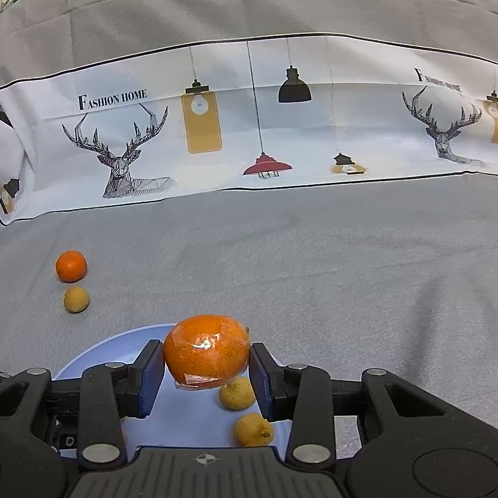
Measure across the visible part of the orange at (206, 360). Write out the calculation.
Real span ≈ 3.0 cm
Edge pixels: (206, 314), (206, 387)
Span in the image = 387 − 314 = 73 px
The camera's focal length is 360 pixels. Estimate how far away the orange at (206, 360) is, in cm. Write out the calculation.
Depth = focal length × real span ÷ span in the image = 360 × 3.0 ÷ 73 = 14.8 cm
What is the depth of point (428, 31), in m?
0.464
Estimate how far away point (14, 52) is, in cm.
52.8
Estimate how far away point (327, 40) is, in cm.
49.6
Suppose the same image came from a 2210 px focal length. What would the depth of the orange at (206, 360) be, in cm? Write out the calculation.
Depth = focal length × real span ÷ span in the image = 2210 × 3.0 ÷ 73 = 90.8 cm
